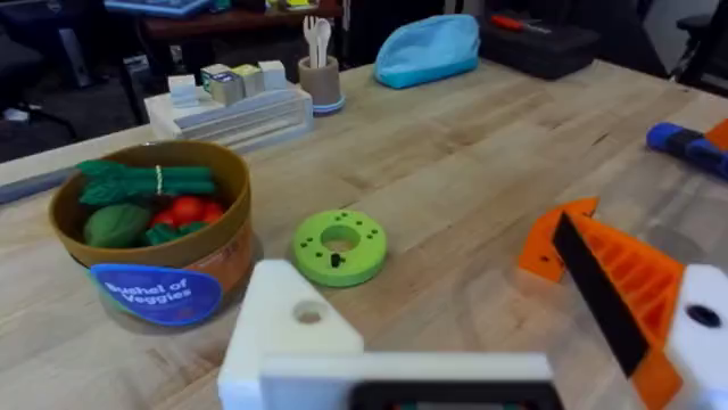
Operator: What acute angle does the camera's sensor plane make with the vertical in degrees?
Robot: 38 deg
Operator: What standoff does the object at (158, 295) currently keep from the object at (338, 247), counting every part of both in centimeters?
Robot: 6.8 cm
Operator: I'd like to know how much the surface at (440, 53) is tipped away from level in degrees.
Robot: 58 deg
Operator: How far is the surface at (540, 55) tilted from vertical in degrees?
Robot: 4 deg
